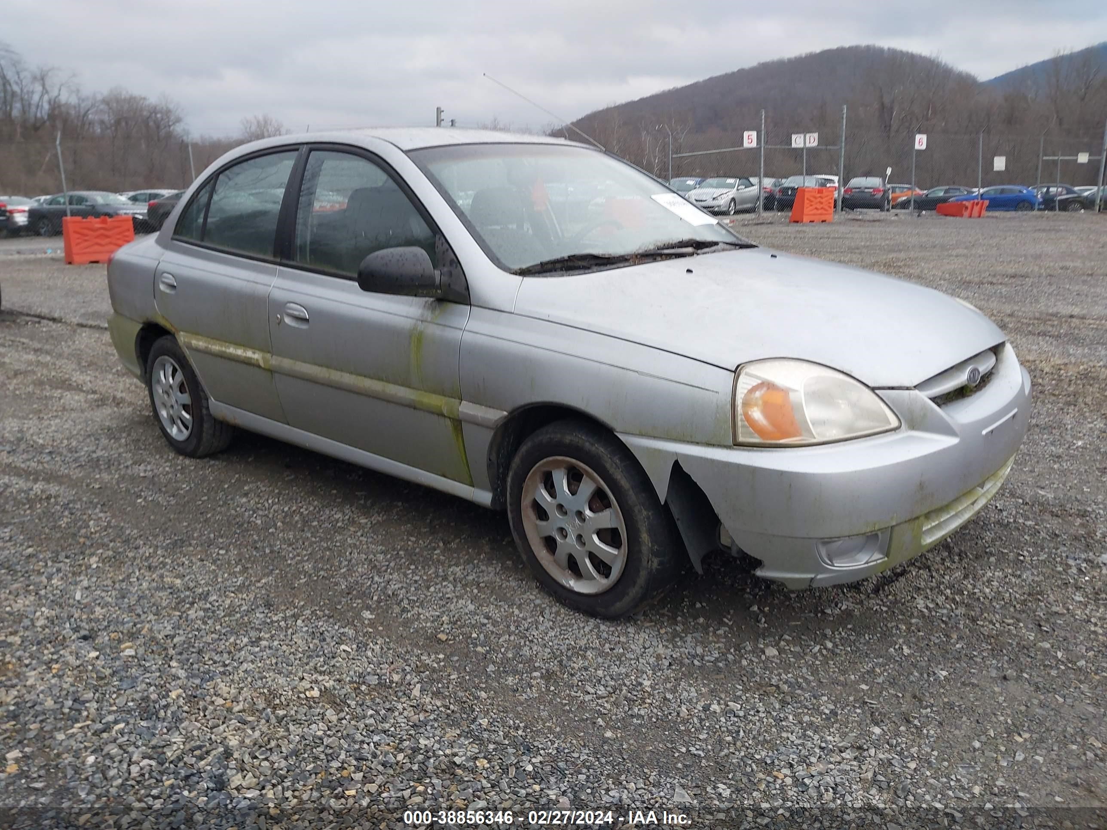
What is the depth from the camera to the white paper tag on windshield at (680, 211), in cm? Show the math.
Opposite edges: (651, 195), (717, 222)
True span across the view ≈ 33.2 cm
Apparent span = √((717 − 651)² + (222 − 195)²) = 71 px
Focal length ≈ 940 px
Distance = focal length × true span / apparent span = 940 × 33.2 / 71 = 439.5 cm
